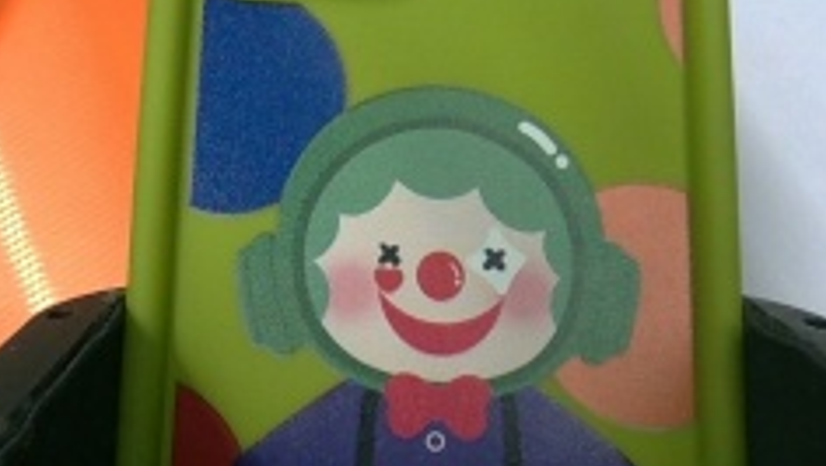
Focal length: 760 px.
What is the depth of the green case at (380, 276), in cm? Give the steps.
True size ≈ 6.5 cm
Edge pixels: (131, 276), (736, 276)
Apparent size = 736 − 131 = 605 px
Depth = focal length × true size / apparent size = 760 × 6.5 / 605 = 8.2 cm
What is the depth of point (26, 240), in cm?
17.8
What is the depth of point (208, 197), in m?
0.08
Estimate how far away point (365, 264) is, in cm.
8.2
